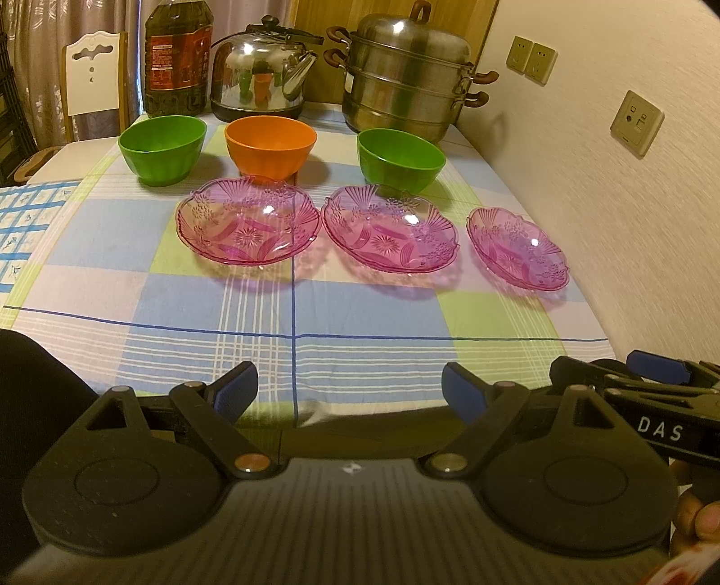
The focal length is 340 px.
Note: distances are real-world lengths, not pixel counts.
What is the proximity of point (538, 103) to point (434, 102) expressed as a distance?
23.4 centimetres

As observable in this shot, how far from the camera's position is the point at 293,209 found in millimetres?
443

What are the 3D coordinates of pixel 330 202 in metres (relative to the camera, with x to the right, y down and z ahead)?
(-0.028, -0.108, 0.430)

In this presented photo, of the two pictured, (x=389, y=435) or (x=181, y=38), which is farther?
(x=181, y=38)

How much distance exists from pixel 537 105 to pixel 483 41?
32.6 cm

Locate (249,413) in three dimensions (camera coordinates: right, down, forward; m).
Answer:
(-0.090, 0.113, 0.271)

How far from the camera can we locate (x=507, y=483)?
50mm

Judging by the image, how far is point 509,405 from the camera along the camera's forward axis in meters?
0.080

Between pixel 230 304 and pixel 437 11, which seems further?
pixel 437 11

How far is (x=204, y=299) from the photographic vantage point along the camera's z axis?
34.0cm

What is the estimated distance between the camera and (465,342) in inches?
14.31

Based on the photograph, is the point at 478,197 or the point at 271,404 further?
the point at 478,197

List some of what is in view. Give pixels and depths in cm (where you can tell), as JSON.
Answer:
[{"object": "blue-checked cloth", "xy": [28, 217]}, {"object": "steel kettle", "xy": [262, 81], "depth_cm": 59.7}, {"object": "orange bowl", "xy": [270, 146]}, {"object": "green bowl", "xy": [161, 148]}, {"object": "steel steamer pot", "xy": [406, 77], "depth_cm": 56.6}, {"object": "oil bottle", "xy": [178, 58], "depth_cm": 51.0}]

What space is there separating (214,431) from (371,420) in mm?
246

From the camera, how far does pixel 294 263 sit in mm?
401

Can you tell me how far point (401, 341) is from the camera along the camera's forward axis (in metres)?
0.350

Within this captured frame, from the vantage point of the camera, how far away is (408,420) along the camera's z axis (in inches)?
11.85

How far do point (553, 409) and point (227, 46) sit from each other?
792 mm
